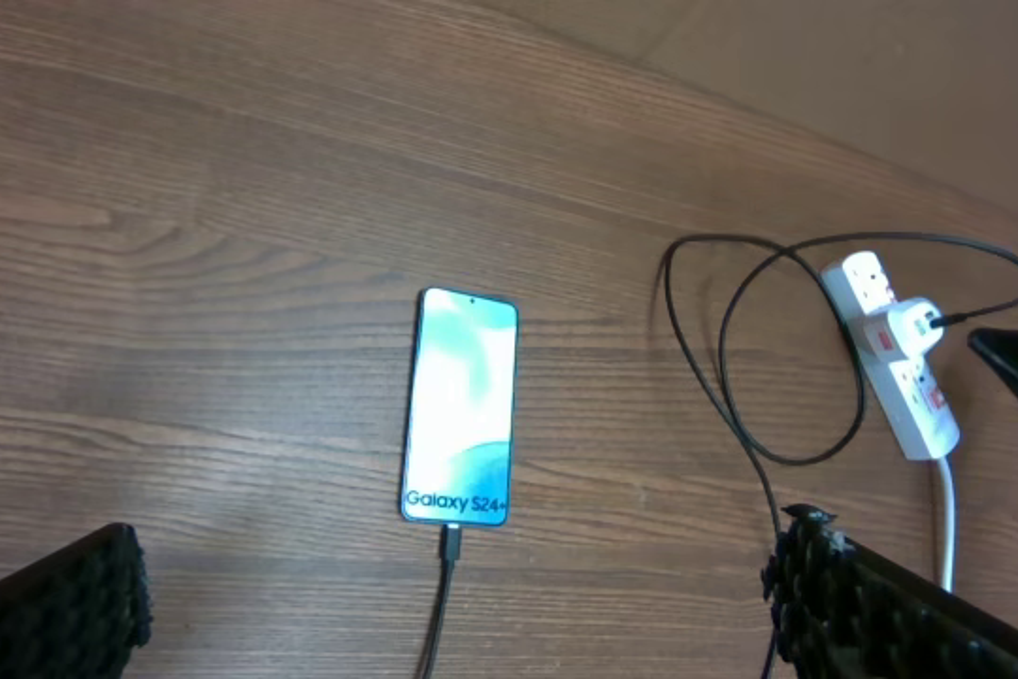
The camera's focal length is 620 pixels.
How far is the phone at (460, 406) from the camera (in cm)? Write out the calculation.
True size ≈ 15.5 cm
Edges: (453, 521), (468, 295)
Size in the image = √((468 - 453)² + (521 - 295)²) = 226 px
Depth = focal length · true size / size in the image = 620 · 15.5 / 226 = 42.5 cm
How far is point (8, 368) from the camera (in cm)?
33.2
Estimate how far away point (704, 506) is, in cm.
48.7
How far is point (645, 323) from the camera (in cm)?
50.7
